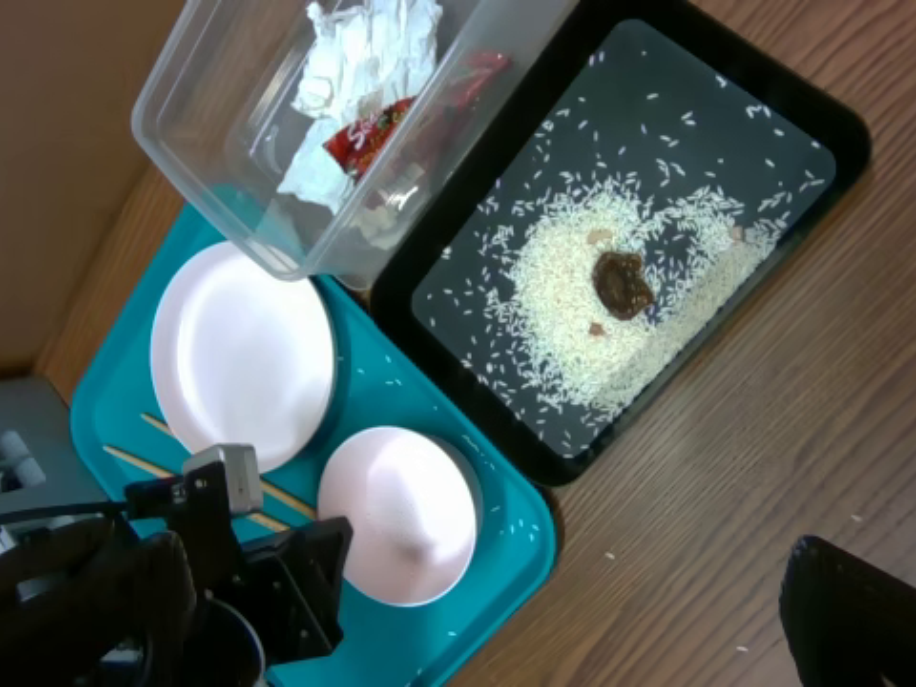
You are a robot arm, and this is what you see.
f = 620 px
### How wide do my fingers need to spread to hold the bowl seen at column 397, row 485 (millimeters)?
About 118 mm.

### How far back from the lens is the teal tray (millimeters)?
About 467 mm.

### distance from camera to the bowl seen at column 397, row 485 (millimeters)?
About 456 mm.

